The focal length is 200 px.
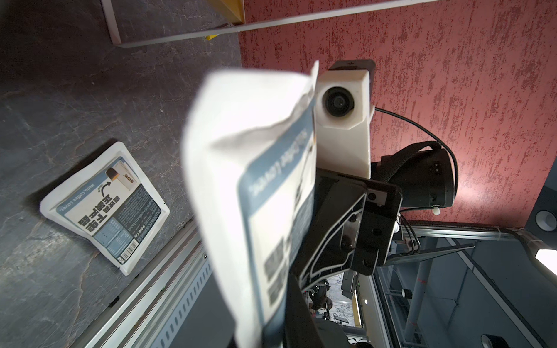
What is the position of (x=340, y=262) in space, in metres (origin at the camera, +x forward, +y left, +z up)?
(0.143, -0.044, -0.060)

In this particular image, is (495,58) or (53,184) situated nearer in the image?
(53,184)

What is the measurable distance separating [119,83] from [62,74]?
5.6 centimetres

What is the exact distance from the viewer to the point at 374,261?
0.516 ft

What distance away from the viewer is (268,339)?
6.3 cm

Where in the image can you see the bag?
[255,181]

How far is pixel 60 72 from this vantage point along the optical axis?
7.20 inches

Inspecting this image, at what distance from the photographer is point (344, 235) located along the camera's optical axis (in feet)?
0.498

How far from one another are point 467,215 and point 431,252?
0.256 m

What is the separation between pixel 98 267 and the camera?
21.7 centimetres

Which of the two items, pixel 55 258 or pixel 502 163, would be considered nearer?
pixel 55 258

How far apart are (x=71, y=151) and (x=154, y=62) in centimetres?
16.5

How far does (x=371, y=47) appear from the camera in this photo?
1.935 feet

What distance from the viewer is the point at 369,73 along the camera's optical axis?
0.124 metres

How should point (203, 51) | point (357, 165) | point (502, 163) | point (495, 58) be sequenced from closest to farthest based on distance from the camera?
point (357, 165), point (203, 51), point (495, 58), point (502, 163)

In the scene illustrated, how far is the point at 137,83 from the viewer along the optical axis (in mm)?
262

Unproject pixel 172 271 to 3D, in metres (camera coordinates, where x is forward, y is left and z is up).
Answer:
(0.325, 0.176, -0.152)

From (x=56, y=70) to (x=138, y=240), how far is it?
185 millimetres
